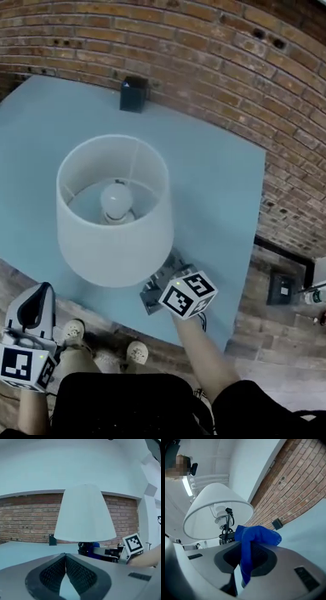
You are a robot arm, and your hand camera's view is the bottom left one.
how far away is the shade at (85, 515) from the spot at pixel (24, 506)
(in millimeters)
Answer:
About 1034 millimeters.
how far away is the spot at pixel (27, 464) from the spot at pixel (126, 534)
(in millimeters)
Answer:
About 1981 millimeters.
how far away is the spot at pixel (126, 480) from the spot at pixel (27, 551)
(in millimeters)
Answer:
About 1721 millimeters.
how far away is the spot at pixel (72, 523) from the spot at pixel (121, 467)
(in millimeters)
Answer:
About 1549 millimeters.
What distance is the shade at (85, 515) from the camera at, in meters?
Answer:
Approximately 0.189 meters.
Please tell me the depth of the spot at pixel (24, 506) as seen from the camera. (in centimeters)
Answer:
Roughly 80.7 centimeters from the viewpoint.
